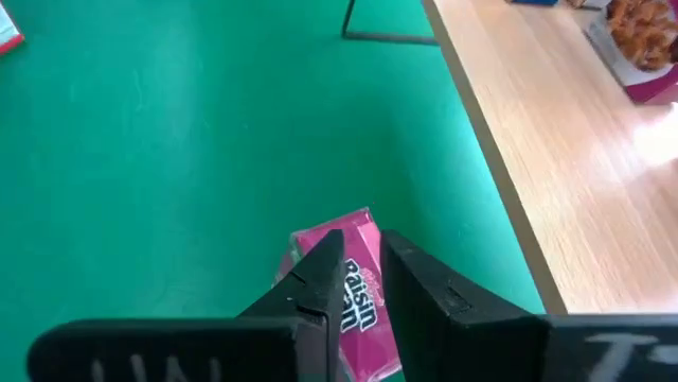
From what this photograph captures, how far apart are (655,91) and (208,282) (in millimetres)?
322

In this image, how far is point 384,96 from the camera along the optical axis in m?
0.379

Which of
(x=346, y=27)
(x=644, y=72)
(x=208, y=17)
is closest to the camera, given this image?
(x=644, y=72)

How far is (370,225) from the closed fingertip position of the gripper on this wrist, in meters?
0.058

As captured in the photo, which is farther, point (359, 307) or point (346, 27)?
point (346, 27)

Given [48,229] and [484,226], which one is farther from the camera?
[484,226]

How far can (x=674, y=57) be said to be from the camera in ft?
0.662

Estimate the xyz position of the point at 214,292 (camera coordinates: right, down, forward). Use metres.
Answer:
(-0.088, 0.075, 0.249)

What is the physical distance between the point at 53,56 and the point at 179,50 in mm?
106

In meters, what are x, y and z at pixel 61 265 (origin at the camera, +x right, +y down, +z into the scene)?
(-0.189, 0.053, 0.234)

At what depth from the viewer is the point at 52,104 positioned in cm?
28.4

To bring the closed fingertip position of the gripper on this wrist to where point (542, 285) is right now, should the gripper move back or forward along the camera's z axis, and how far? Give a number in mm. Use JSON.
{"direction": "forward", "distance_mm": 45}

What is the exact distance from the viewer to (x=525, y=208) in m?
0.163

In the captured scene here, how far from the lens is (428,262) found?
80 millimetres

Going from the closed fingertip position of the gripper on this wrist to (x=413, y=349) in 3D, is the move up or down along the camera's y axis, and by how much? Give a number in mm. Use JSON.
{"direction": "down", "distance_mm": 17}

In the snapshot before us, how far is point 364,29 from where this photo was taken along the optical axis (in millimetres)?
419

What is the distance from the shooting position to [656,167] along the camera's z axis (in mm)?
199

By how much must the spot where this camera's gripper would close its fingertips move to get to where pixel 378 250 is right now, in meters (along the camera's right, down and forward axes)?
(0.009, 0.010, 0.052)

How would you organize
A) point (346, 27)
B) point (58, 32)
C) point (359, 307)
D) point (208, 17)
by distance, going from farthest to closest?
point (346, 27) → point (208, 17) → point (58, 32) → point (359, 307)

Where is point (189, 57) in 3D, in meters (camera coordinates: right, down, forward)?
(-0.146, -0.130, 0.340)

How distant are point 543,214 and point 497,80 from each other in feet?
0.281

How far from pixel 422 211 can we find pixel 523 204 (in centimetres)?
16.0

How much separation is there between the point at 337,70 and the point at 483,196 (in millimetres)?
205

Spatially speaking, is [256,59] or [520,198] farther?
[256,59]

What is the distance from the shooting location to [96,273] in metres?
0.237

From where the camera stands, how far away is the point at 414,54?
1.386ft

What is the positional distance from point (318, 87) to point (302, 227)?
157 mm
